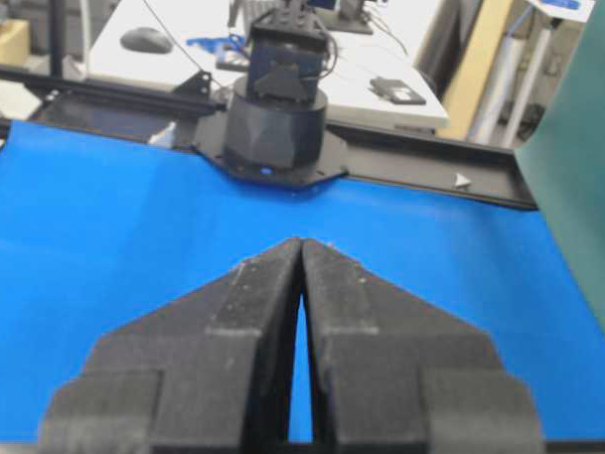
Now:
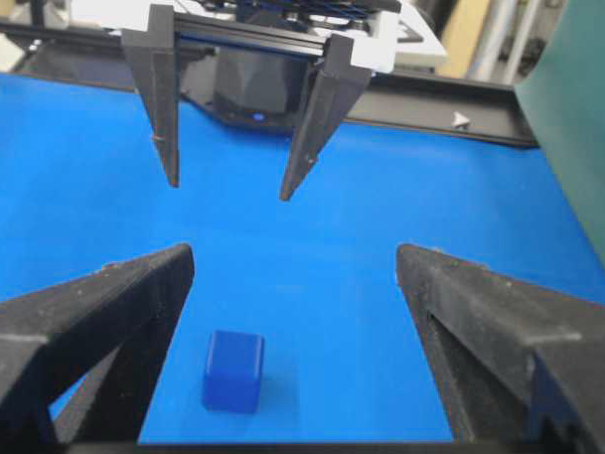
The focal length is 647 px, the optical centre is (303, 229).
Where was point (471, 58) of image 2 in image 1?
[471, 121]
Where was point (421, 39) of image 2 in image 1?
[423, 101]
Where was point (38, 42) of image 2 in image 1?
[55, 92]
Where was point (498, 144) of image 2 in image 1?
[498, 205]
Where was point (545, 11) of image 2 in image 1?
[544, 78]
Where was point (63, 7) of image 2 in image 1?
[81, 60]
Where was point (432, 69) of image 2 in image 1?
[433, 130]
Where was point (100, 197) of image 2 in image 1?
[109, 244]
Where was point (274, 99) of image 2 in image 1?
[282, 155]
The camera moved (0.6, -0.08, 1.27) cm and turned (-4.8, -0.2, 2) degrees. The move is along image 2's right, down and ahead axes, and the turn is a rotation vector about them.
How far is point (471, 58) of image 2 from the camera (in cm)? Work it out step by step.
Match in image 1: (471, 121)
Lens distortion: small
With the camera's turn undone = (471, 121) rotated by (4.8, 0.2, -2) degrees = (472, 58)
Shift in x = 472 - 471 = 1 px, too small to triangulate
Estimated depth ≈ 237.2 cm
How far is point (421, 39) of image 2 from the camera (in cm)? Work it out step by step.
Match in image 1: (423, 101)
Lens distortion: small
With the camera's turn undone = (423, 101) rotated by (4.8, 0.2, -2) degrees = (422, 39)
Shift in x = 422 - 421 = 1 px, too small to triangulate
Estimated depth ≈ 112.7 cm
